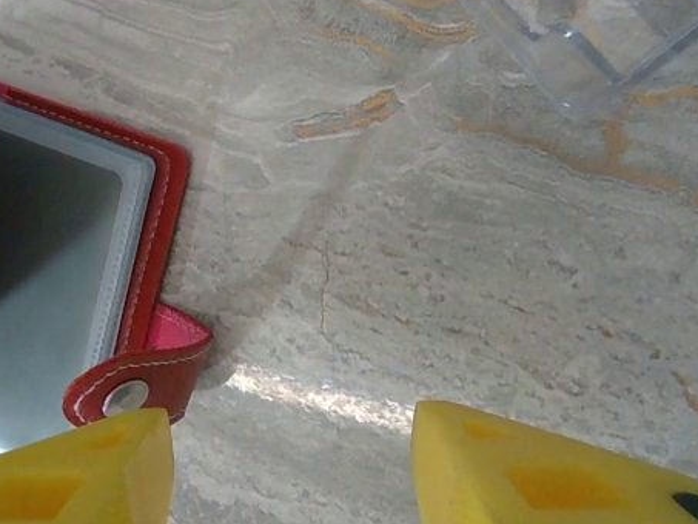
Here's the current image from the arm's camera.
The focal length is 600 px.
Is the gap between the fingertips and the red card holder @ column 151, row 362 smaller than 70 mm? yep
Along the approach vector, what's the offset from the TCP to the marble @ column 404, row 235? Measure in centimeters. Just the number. 4.5
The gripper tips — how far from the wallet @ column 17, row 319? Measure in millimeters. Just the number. 105
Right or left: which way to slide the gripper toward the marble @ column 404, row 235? right
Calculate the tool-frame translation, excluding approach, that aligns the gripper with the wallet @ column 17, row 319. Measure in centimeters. left by 7.5, down by 2.8
